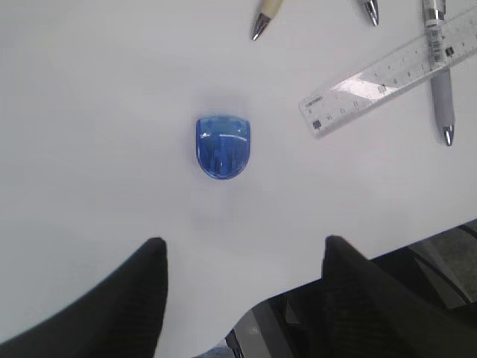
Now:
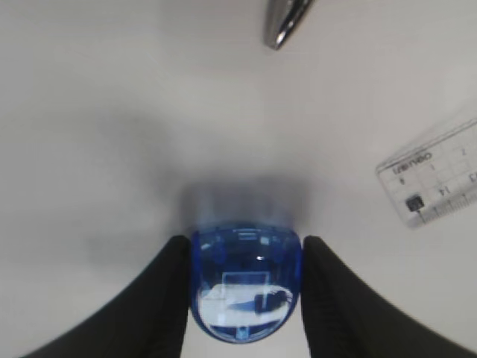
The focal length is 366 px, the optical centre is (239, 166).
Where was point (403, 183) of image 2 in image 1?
[310, 112]
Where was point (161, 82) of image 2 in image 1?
[204, 49]
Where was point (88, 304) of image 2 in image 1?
[146, 169]
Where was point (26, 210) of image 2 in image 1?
[129, 107]
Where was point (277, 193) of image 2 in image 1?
[251, 111]
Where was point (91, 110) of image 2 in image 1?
[171, 58]
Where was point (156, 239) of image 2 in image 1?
[189, 131]
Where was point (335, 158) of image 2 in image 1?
[278, 95]
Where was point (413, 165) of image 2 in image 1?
[314, 102]
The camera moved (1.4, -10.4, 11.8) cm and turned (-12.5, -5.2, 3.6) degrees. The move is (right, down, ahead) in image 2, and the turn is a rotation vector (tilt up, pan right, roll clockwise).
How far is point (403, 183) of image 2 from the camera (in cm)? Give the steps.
In image 1: (310, 112)
Lens distortion: small
Without the rotation = (310, 112) rotated by (12.5, 5.2, -3.6) degrees = (344, 18)
Parallax in y = 18 - 183 = -165 px
Pixels from centre = 18 - 166 = -148 px
Depth = (focal length · move down - pixels from centre · move ahead) / parallax = (366 · (-10.4) - (-148) · 11.8) / (-165) = (-3806.4 - (-1746.4)) / (-165) = -2060 / (-165) = 12.5 cm
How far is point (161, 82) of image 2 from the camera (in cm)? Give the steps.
In image 1: (204, 49)
Lens distortion: small
Without the rotation = (204, 49) rotated by (12.5, 5.2, -3.6) degrees = (225, -45)
Parallax in y = -45 - 82 = -127 px
Pixels from centre = -45 - 166 = -211 px
Depth = (focal length · move down - pixels from centre · move ahead) / parallax = (366 · (-10.4) - (-211) · 11.8) / (-127) = (-3806.4 - (-2489.8)) / (-127) = -1316.6 / (-127) = 10.4 cm
